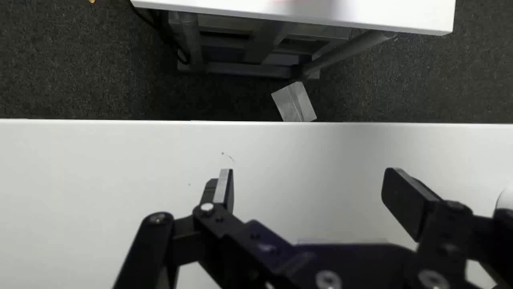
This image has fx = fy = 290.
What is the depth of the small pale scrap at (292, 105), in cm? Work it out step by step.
True size ≈ 14.6 cm
Opposite edges: (279, 111), (309, 99)
Size in the image = √((309 - 279)² + (111 - 99)²) = 32 px
Depth = focal length · true size / size in the image = 290 · 14.6 / 32 = 132.3 cm
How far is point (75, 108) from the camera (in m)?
1.17
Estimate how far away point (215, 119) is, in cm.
126.1
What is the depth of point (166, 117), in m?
1.23
